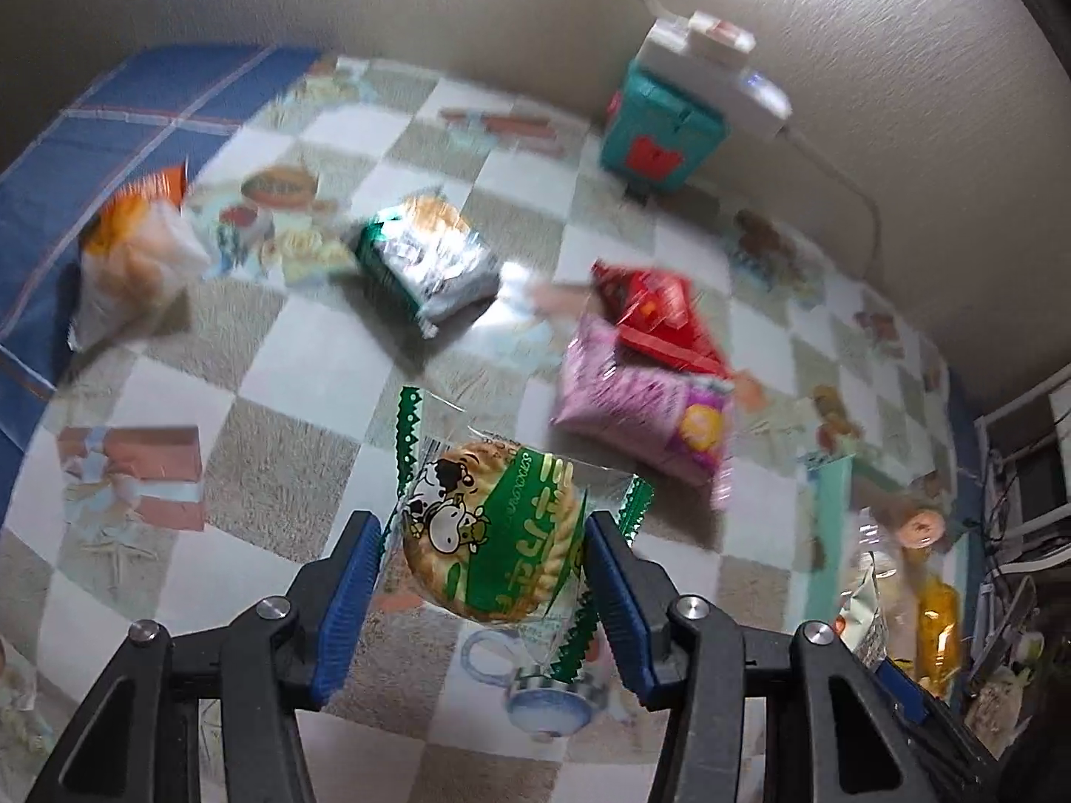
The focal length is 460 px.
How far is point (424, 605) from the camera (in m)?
0.184
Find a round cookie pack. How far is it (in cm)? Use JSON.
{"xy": [498, 537], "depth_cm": 10.9}
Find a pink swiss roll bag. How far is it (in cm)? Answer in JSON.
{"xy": [641, 407], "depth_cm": 20.7}
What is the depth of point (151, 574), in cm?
15.8
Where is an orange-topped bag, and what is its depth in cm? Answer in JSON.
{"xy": [130, 259], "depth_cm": 17.0}
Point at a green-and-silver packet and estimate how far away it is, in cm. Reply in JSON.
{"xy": [428, 259], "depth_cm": 22.0}
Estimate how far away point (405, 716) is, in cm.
16.3
